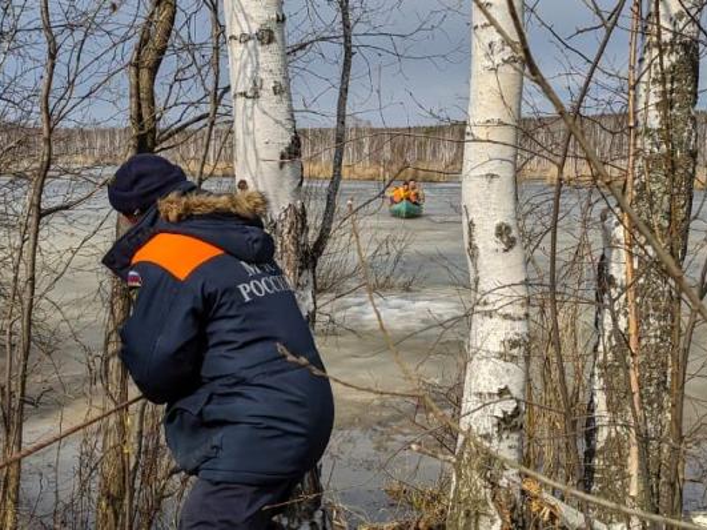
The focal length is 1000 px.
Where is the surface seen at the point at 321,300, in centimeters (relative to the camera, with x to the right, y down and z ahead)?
(-39, 43, 1221)

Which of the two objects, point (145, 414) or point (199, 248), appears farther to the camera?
point (145, 414)

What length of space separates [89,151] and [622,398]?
2723 millimetres

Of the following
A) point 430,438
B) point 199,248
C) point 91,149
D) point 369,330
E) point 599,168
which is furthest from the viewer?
point 369,330

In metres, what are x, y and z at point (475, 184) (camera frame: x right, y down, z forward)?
(0.48, -0.32, 3.94)

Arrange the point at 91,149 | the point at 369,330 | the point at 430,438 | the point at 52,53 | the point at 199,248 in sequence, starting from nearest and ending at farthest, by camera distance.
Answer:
1. the point at 199,248
2. the point at 52,53
3. the point at 91,149
4. the point at 430,438
5. the point at 369,330

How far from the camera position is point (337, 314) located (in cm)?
1130

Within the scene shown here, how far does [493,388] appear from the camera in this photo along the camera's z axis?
4.02 meters

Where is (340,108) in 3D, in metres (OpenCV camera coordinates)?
(-0.06, -0.71, 4.52)

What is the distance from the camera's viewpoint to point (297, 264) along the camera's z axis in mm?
3731

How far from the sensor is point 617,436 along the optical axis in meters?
3.52

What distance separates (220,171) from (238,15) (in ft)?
4.80

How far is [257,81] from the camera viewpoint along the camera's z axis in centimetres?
348

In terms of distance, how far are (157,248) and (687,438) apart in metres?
1.88

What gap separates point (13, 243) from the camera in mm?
5307

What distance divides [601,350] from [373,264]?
1012 centimetres

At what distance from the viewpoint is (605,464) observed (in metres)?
4.21

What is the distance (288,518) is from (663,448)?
4.89 ft

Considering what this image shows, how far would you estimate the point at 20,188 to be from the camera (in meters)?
5.32

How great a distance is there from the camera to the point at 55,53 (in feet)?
13.4

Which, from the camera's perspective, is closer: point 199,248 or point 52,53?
point 199,248

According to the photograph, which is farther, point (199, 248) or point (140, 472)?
point (140, 472)

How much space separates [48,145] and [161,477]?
60.2 inches
